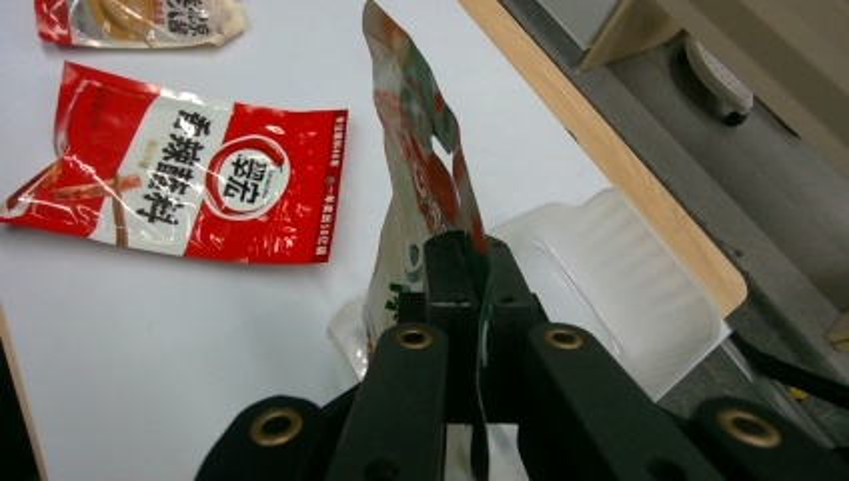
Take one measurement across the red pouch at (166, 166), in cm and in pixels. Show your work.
True size ≈ 19.9 cm
Endpoints: (57, 147), (337, 196)
Apparent size = √((337 − 57)² + (196 − 147)²) = 284 px
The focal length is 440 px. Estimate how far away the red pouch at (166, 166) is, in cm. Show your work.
Depth = focal length × true size / apparent size = 440 × 19.9 / 284 = 30.8 cm
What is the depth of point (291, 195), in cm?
34.2
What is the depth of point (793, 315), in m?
1.27
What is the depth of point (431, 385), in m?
0.06
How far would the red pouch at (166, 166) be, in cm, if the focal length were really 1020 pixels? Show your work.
Depth = focal length × true size / apparent size = 1020 × 19.9 / 284 = 71.5 cm
